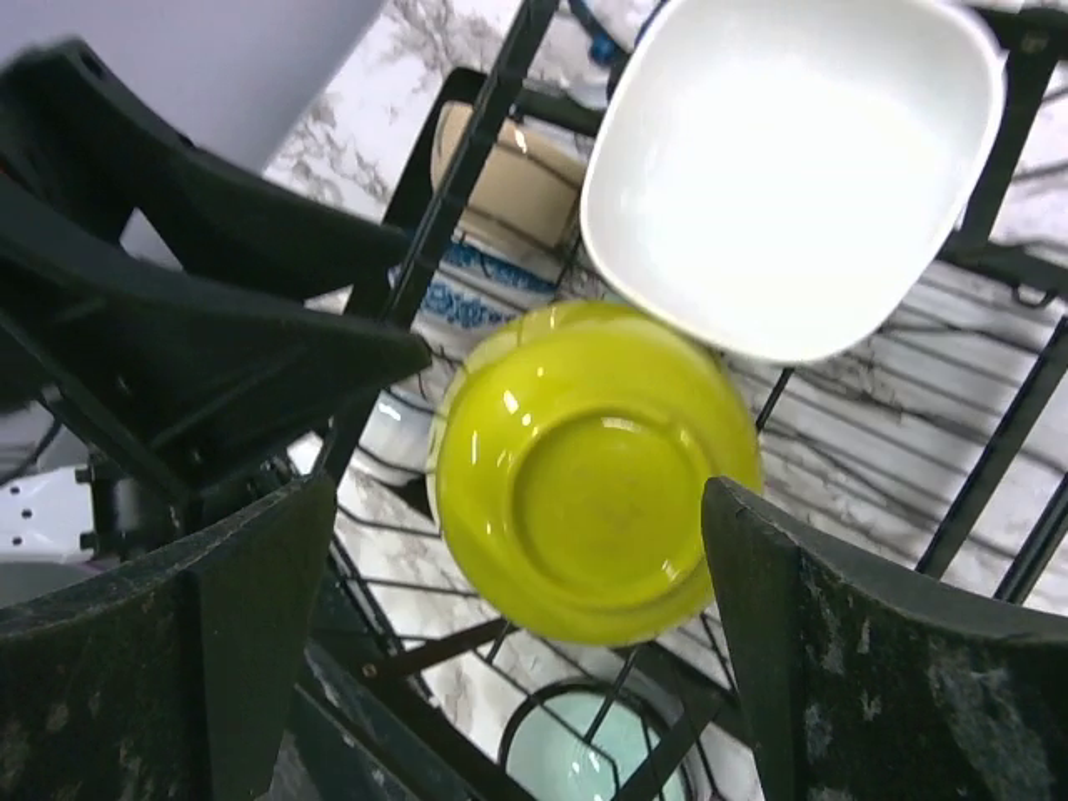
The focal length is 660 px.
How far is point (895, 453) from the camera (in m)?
0.382
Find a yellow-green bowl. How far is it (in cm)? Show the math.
Position in the image: (588, 424)
Endpoints: (522, 624), (655, 322)
Size in pixels = sqrt((655 - 522)^2 + (624 - 322)^2) = 330 px
Physical size ≈ 10.0 cm
Depth = focal length * physical size / size in pixels = 660 * 10.0 / 330 = 20.0 cm
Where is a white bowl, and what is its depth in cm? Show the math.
Position in the image: (791, 151)
Endpoints: (618, 89), (953, 223)
Size in pixels = sqrt((953 - 618)^2 + (223 - 89)^2) = 361 px
Physical size ≈ 10.2 cm
Depth = focal length * physical size / size in pixels = 660 * 10.2 / 361 = 18.6 cm
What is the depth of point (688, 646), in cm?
42.3
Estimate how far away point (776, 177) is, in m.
0.209
